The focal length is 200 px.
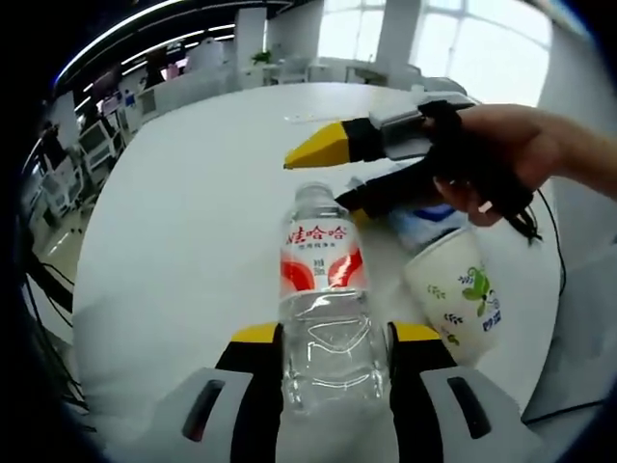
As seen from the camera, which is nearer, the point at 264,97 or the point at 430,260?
the point at 430,260

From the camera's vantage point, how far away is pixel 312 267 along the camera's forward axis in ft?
0.33

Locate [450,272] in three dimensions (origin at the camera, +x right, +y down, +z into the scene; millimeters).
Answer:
(75, 22, 108)

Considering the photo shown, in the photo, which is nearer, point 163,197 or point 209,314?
point 209,314

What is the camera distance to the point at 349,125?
0.11 m

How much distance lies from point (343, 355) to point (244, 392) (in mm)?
49

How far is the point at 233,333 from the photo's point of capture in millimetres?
123

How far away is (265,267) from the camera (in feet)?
0.53

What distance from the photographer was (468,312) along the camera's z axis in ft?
0.32

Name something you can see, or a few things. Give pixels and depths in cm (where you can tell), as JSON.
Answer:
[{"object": "cable", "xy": [558, 242]}, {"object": "white table", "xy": [193, 222], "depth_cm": 18.3}, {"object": "clear water bottle", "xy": [326, 318]}, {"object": "paper cup", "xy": [458, 294], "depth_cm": 10.3}]

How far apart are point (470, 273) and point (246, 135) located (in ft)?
1.27

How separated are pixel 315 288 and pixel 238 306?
0.259 ft

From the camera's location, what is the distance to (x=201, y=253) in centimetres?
16.1

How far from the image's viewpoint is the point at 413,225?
0.20m

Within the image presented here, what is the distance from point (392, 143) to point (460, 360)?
0.15 meters

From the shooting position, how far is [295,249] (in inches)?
4.31

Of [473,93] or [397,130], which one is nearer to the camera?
[397,130]

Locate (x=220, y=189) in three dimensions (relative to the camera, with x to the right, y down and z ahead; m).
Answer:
(-0.131, -0.058, 0.218)
